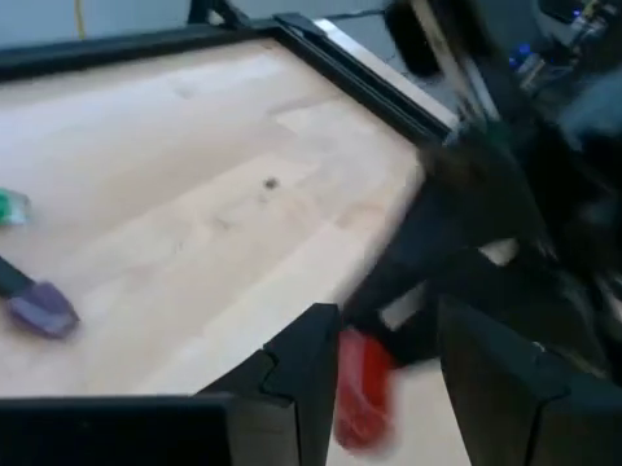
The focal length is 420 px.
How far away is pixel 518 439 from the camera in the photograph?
0.203ft

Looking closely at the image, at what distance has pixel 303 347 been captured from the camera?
2.94 inches

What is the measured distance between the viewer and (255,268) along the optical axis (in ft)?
1.05

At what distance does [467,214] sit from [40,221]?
0.27 metres

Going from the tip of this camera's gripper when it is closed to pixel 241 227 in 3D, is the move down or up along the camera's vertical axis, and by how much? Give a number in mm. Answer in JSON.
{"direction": "up", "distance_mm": 25}

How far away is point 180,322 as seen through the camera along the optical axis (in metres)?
0.27

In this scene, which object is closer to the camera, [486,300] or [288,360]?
[288,360]

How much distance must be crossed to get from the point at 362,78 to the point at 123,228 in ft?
1.35

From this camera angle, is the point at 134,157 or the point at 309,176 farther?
the point at 309,176

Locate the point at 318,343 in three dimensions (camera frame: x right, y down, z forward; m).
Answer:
(0.001, 0.020, 0.076)

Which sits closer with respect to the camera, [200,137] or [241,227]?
[241,227]

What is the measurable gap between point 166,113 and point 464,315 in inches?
14.74

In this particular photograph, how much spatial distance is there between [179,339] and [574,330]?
216 millimetres

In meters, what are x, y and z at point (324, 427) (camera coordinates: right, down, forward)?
(0.003, 0.038, 0.082)

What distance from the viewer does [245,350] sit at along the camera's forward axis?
0.27 metres

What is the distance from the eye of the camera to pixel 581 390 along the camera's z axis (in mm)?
57

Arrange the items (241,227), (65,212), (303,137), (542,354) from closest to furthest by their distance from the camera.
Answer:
(542,354)
(65,212)
(241,227)
(303,137)

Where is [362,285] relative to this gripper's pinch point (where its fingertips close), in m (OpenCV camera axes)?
(-0.002, -0.003, 0.031)

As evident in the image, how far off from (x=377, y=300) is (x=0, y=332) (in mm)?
210

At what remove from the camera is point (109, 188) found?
0.32 meters

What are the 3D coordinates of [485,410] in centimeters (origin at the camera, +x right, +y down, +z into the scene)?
(3.2, 3.3, 7.4)

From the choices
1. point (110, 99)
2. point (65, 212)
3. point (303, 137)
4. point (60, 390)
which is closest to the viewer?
point (60, 390)

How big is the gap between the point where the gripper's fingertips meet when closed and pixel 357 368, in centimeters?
2.9

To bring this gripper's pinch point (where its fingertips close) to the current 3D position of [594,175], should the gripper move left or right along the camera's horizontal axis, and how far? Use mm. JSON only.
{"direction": "right", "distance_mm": 63}

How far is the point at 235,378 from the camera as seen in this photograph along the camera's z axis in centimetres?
6.5

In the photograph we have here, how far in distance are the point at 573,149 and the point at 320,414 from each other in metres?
0.10

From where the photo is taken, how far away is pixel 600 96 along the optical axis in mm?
127
